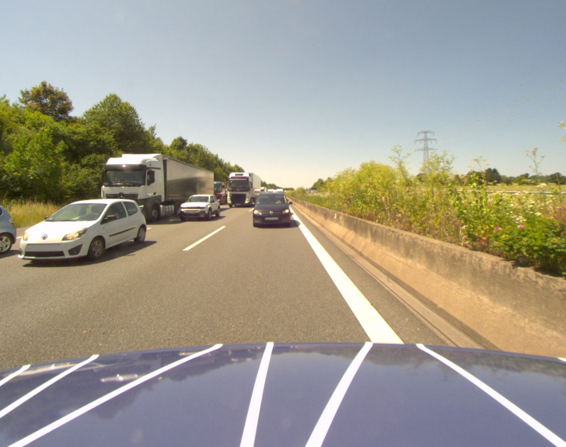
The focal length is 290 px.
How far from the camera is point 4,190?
19.1 metres

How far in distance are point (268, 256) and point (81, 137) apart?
30.6 m

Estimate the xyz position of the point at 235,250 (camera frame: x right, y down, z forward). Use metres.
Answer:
(-1.44, 0.78, 8.68)

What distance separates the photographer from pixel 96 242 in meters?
6.98

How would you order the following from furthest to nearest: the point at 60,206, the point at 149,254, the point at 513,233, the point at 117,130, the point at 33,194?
the point at 117,130 > the point at 60,206 > the point at 33,194 > the point at 149,254 > the point at 513,233

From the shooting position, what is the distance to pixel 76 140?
27.7 metres

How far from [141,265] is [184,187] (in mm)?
14723

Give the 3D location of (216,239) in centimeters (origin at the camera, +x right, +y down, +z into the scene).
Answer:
(-251, 56, 1093)

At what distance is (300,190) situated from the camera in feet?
138

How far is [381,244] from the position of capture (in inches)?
249

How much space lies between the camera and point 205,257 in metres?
7.85

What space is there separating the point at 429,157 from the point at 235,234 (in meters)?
7.94

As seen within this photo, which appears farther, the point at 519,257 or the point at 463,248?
the point at 463,248

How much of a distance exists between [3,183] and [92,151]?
12.7 meters

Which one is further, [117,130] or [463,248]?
[117,130]

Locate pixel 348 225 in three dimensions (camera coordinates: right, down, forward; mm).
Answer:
(2023, 30, 9274)

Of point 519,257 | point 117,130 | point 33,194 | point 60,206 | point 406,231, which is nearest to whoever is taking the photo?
point 519,257

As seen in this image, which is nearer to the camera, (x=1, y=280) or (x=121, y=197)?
(x=1, y=280)

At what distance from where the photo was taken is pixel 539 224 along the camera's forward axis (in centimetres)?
316

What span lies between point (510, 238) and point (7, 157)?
93.8 feet

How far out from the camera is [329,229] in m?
12.1

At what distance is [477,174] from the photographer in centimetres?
369

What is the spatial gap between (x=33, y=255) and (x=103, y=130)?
37859 mm
